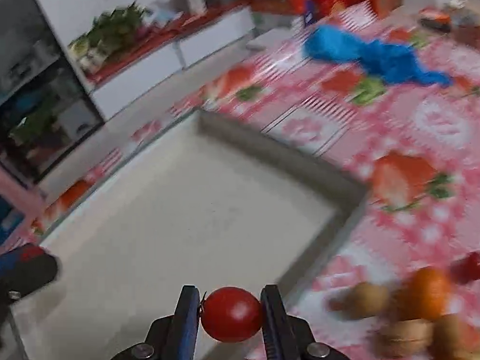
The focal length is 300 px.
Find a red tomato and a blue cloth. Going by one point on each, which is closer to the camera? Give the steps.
Red tomato: pixel (231, 316), depth ≈ 10.8 cm
Blue cloth: pixel (391, 61), depth ≈ 32.8 cm
Compare the depths: 10.8 < 32.8
Answer: red tomato
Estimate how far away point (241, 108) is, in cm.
34.8
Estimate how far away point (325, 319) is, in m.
0.191
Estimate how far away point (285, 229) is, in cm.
23.6
